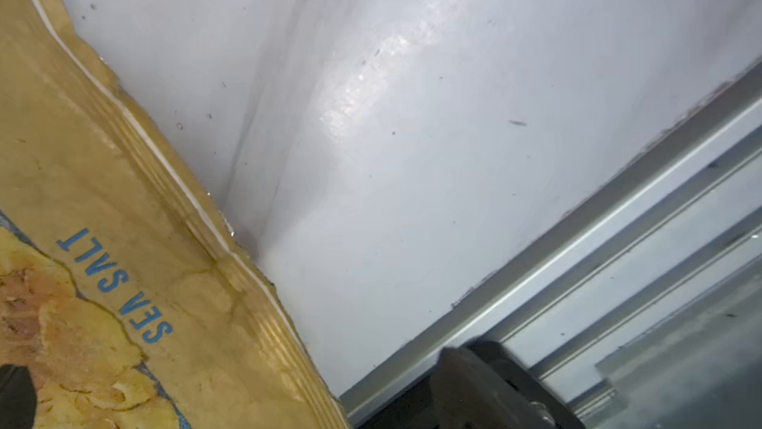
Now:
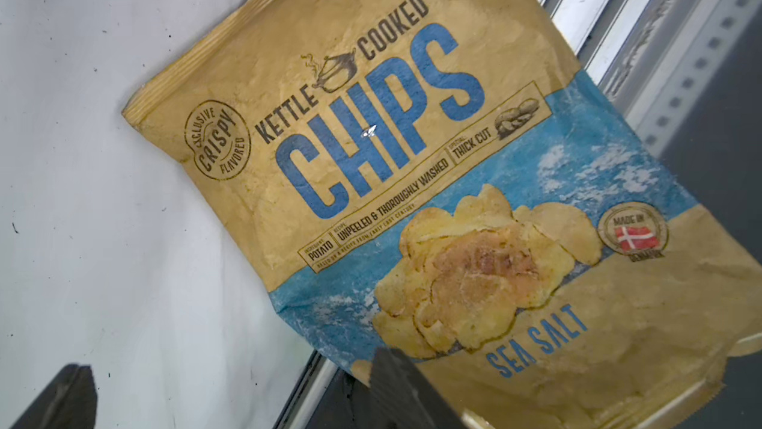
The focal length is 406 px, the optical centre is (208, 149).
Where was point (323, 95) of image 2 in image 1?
moved
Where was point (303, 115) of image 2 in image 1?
moved
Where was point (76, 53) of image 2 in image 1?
out of view
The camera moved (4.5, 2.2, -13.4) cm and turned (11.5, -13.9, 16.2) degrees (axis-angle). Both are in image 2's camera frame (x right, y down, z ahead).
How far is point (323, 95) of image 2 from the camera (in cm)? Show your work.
Same point in image 1: it moved, so can't triangulate
Depth by eye: about 22.3 cm
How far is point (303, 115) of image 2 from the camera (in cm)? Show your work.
Same point in image 1: it moved, so can't triangulate
Depth by eye: about 22.6 cm
